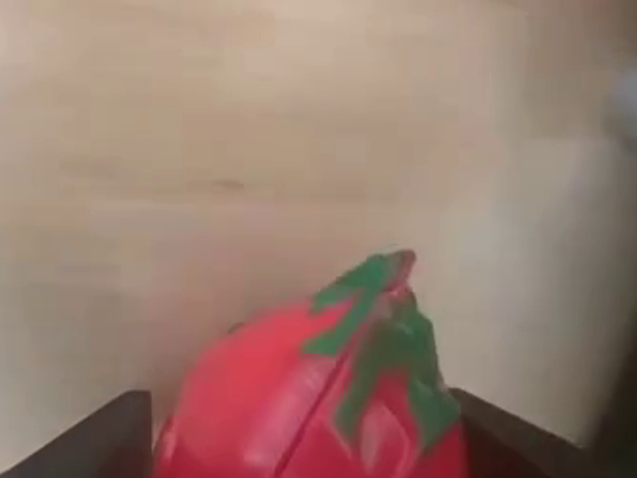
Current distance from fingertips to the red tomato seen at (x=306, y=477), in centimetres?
~3.5cm.

